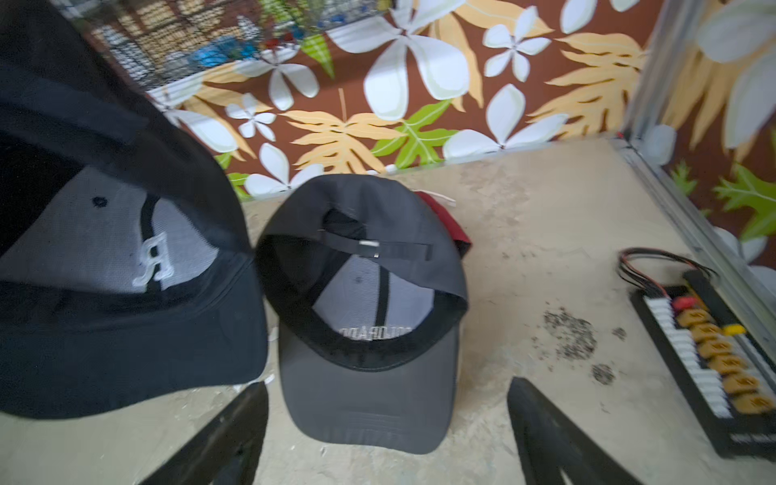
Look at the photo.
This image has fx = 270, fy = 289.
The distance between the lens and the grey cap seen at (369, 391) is 11 in.
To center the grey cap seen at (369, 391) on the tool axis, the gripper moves 1 in left and 6 in down.
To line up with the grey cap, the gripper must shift left.
